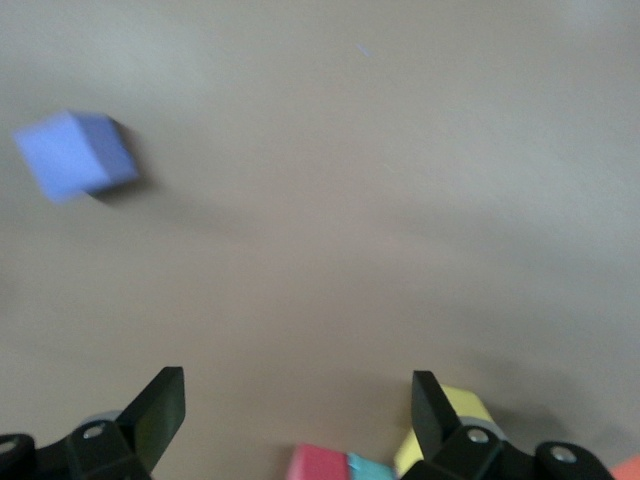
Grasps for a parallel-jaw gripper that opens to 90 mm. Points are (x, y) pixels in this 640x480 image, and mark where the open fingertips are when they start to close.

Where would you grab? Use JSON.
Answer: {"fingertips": [[56, 116], [109, 196]]}

